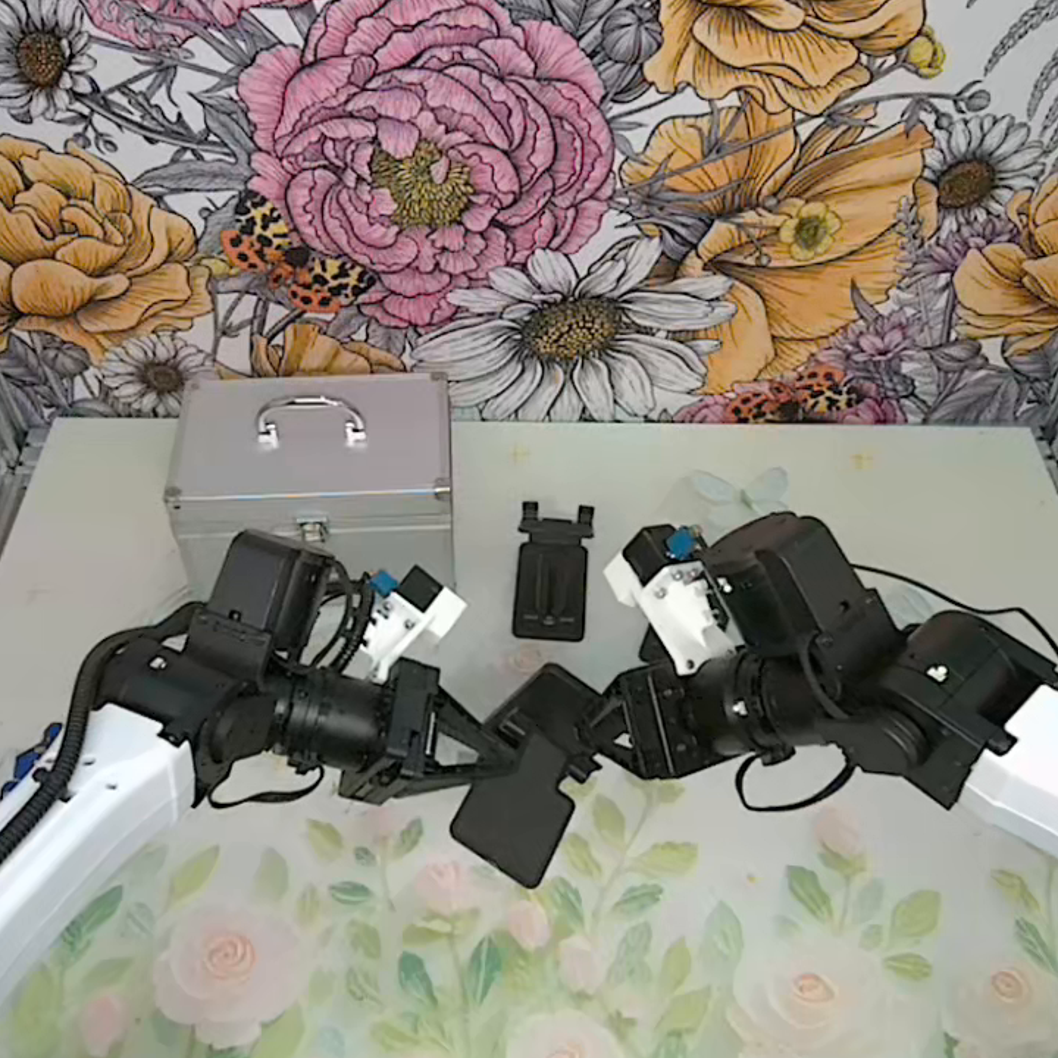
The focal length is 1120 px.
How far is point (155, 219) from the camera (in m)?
1.064
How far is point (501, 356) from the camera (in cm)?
120.5
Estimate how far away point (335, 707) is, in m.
0.670
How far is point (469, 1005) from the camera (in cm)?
85.1
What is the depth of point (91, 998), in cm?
85.3
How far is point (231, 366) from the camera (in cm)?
121.2
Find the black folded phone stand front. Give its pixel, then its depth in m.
(551, 570), 1.029 m
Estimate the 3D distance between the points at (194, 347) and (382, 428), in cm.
29.3
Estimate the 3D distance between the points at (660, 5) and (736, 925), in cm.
75.1
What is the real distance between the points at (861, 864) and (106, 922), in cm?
61.6
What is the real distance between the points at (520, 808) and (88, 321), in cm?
73.6
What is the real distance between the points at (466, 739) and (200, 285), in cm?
62.3
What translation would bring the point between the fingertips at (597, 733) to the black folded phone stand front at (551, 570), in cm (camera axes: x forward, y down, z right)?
28.6, -9.9, -1.6
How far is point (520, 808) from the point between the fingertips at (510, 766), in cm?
2.9
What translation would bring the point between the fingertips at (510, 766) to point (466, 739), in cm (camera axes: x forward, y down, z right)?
-0.7, -1.8, -2.9
